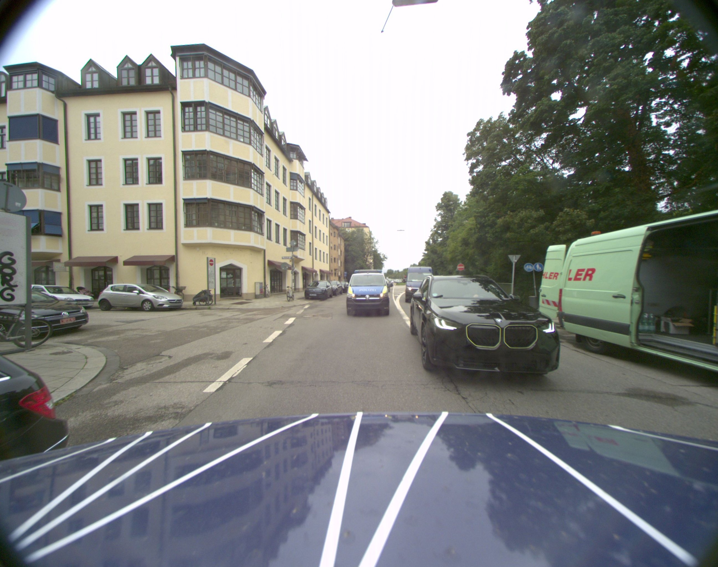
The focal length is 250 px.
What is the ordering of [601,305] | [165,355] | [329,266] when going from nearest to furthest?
[601,305] < [165,355] < [329,266]

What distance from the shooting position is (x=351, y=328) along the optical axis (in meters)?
8.82

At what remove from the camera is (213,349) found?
20.9 ft

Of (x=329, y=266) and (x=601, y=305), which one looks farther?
(x=329, y=266)

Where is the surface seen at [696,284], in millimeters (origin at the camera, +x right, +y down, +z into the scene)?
(6088, -38, 4566)

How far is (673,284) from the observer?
4.60 m

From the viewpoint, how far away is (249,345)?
6.73m

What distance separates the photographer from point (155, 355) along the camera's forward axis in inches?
233

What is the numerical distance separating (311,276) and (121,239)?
21254 millimetres

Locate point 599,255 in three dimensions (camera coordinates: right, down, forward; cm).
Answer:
(497, -65, 524)

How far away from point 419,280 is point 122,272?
21169 mm

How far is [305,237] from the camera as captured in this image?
30745 mm

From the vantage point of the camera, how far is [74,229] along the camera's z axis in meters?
18.0

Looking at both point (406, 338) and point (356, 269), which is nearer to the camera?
point (406, 338)

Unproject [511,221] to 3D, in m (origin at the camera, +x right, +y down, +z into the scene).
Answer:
(9.93, -4.27, 16.58)

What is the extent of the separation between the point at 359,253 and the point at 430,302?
204 feet

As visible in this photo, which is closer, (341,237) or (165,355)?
(165,355)

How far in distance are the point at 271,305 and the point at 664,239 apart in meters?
17.1

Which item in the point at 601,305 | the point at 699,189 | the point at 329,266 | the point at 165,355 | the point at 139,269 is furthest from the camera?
the point at 329,266

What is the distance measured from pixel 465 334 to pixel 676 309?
171 inches

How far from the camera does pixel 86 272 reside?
59.5 feet

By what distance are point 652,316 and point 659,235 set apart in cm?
148

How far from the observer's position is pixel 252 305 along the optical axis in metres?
16.5
